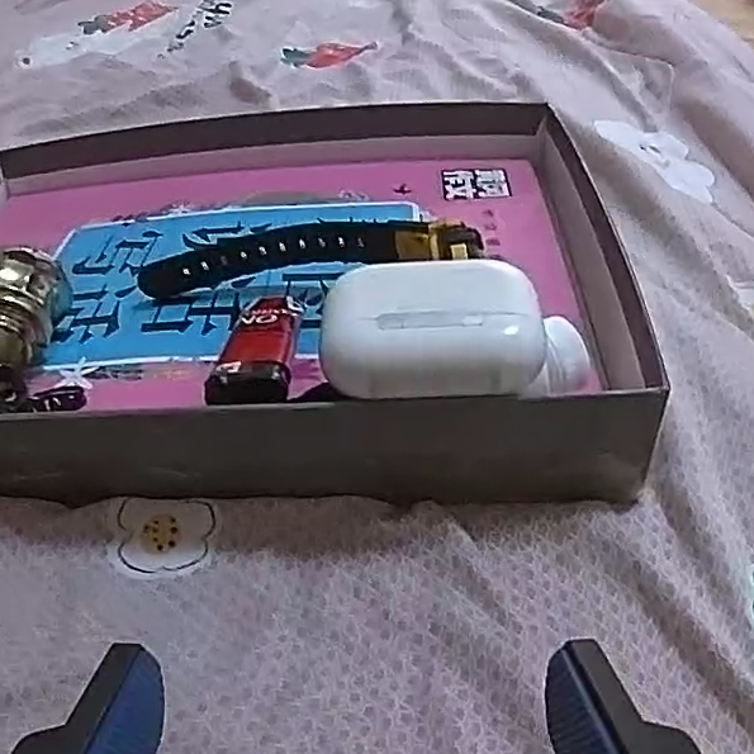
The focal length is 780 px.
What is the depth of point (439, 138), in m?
0.366
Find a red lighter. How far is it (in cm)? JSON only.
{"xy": [257, 350], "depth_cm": 22.3}
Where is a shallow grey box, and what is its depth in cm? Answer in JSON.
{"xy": [227, 456], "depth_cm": 21.3}
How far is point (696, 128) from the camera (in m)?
0.416
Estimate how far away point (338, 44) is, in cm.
53.9
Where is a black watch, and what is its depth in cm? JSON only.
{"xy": [297, 252], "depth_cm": 28.5}
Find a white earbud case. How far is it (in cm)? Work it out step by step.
Location: (430, 331)
Edge pixels: (321, 332), (546, 326)
Apparent size = sqrt((546 - 321)**2 + (332 - 326)**2) = 225 px
Real size ~ 5.7 cm
Depth = focal length * real size / apparent size = 780 * 5.7 / 225 = 19.8 cm
